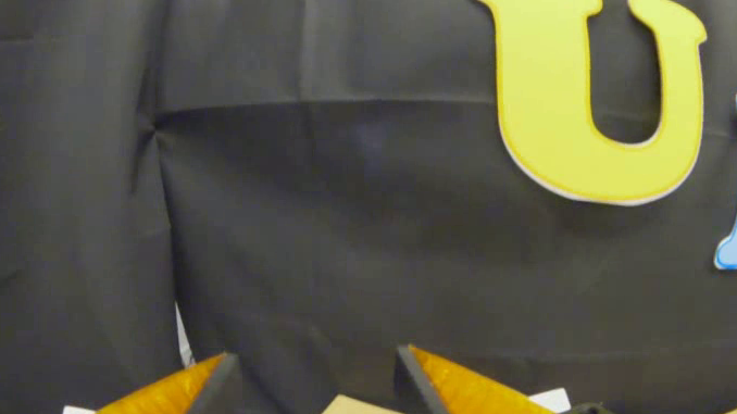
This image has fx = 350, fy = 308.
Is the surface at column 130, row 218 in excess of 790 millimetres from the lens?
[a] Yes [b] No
b
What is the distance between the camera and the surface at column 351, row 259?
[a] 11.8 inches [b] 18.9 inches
b
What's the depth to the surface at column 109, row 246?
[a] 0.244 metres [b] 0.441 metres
b
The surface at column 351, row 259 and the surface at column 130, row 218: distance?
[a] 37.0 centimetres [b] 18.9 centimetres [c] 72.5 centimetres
a
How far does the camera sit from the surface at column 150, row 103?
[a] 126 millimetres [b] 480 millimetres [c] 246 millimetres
b
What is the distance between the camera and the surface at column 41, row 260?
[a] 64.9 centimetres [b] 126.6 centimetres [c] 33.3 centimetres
c
